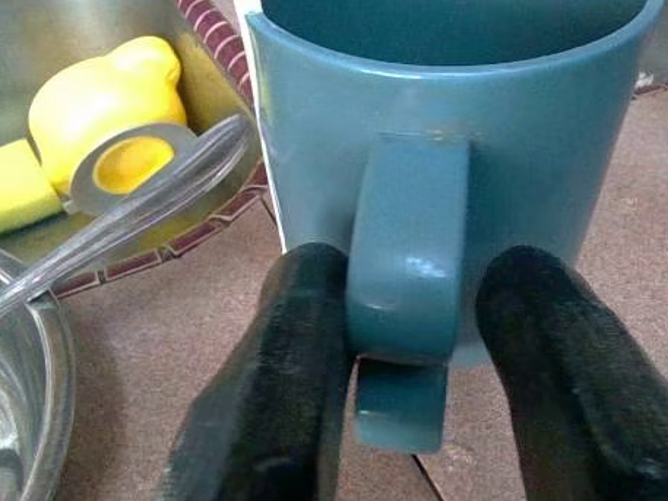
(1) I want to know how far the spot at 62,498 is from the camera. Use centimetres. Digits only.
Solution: 14.5
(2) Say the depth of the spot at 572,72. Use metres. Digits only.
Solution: 0.084
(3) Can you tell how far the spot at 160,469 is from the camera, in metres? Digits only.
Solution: 0.148
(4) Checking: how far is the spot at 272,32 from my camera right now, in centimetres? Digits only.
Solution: 9.3
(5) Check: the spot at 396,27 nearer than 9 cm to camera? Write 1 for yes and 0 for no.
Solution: 0
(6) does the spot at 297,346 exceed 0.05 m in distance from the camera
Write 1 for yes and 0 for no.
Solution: 1
